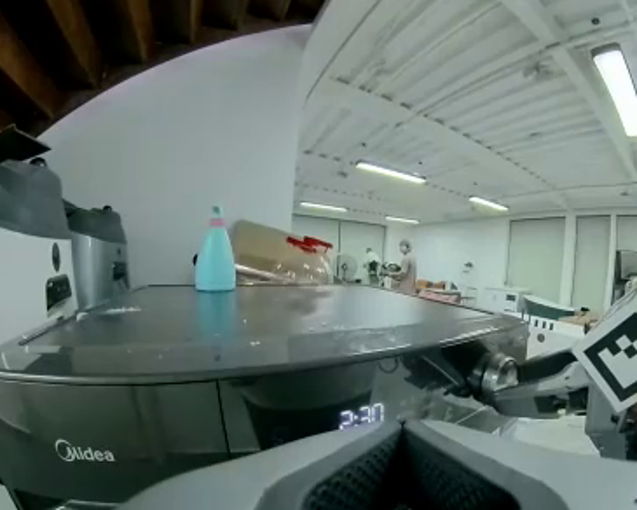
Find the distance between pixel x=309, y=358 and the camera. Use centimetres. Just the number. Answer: 18.3
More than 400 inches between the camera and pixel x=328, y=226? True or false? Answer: false
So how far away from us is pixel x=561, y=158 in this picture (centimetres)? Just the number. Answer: 256.3
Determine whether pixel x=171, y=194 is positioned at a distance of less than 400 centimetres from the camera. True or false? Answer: true
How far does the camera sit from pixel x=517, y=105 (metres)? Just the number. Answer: 2.001
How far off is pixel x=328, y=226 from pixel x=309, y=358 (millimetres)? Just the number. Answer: 6809
